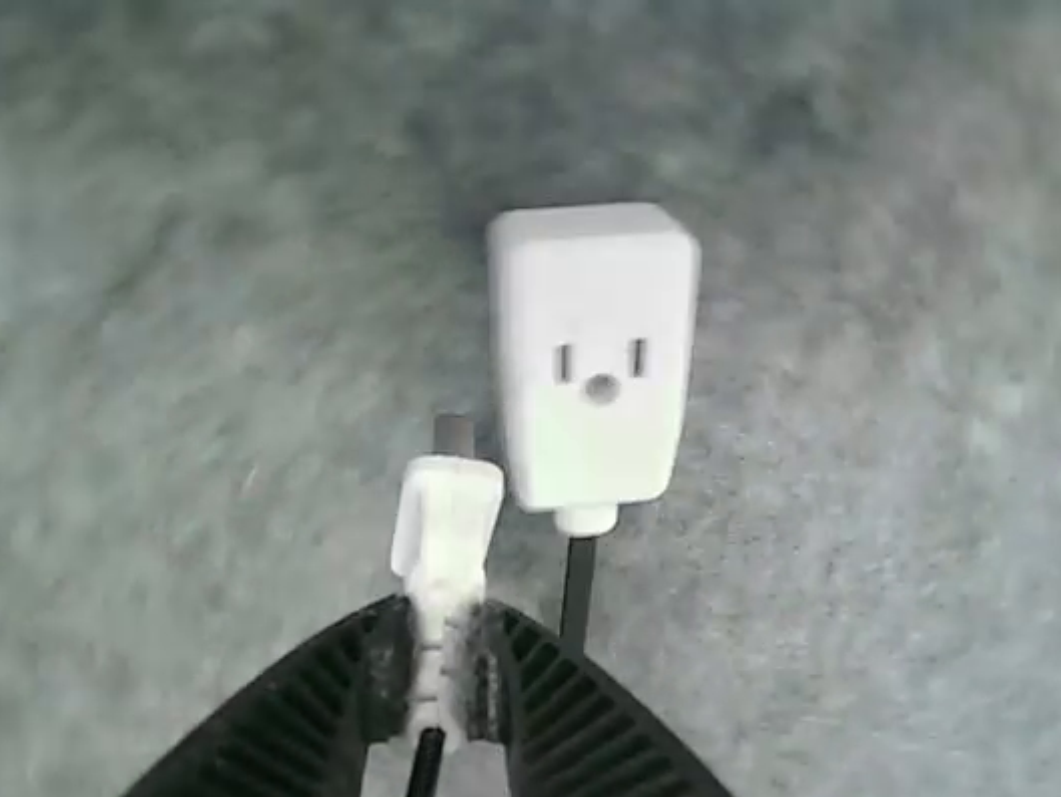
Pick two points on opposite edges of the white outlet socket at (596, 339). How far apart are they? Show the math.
Physical span ≈ 5.2 cm
Opposite edges: (592, 206), (602, 509)
Span in the image = √((602 − 592)² + (509 − 206)²) = 303 px
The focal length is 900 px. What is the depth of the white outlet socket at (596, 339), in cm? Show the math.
Distance = focal length × physical span / span in the image = 900 × 5.2 / 303 = 15.4 cm
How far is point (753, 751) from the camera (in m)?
0.229
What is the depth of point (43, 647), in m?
0.175
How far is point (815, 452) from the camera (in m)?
0.195
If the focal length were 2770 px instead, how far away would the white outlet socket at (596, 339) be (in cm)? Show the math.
Distance = focal length × physical span / span in the image = 2770 × 5.2 / 303 = 47.5 cm
